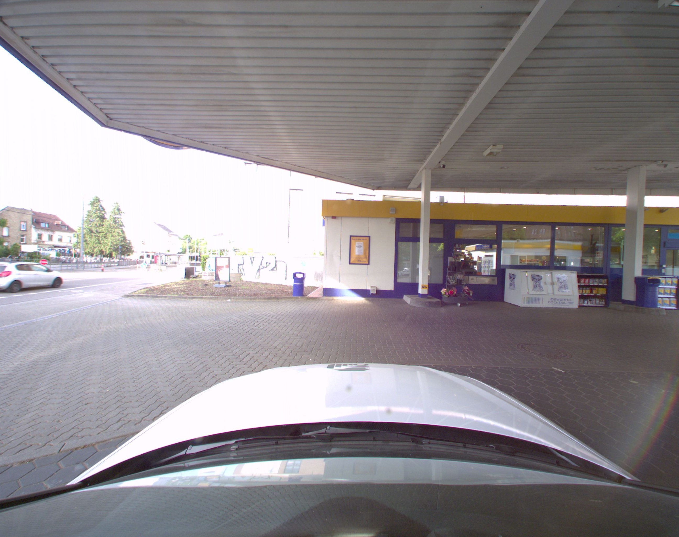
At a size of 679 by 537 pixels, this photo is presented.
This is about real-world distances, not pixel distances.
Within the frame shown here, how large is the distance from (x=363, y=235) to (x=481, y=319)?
4685 mm

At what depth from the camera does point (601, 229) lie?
9198 millimetres

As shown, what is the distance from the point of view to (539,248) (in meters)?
13.6

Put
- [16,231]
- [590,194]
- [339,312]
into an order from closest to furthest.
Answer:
[339,312] < [590,194] < [16,231]

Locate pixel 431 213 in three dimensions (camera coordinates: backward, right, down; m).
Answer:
(-9.13, 3.15, -1.90)

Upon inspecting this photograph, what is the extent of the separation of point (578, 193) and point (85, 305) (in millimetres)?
19714

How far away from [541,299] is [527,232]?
197 inches

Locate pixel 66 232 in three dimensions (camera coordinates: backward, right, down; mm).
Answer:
(-69578, -76172, -9301)

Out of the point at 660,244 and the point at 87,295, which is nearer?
the point at 660,244

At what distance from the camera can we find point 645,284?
779 cm

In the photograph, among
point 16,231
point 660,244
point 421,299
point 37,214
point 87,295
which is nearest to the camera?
point 421,299

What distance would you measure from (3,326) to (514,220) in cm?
1529

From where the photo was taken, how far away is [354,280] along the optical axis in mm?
9362

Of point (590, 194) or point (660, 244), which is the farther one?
point (590, 194)

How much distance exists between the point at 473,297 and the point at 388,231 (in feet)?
12.8

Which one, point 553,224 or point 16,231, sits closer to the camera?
point 553,224

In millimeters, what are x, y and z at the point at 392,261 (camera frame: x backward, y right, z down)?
(-9332, 1761, -195)

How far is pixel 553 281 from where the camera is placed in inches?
325

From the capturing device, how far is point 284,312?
7.28 meters

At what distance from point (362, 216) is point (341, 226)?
2.75 ft

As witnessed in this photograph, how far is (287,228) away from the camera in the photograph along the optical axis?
3955 cm

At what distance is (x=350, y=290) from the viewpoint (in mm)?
9402

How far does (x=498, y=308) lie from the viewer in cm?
782
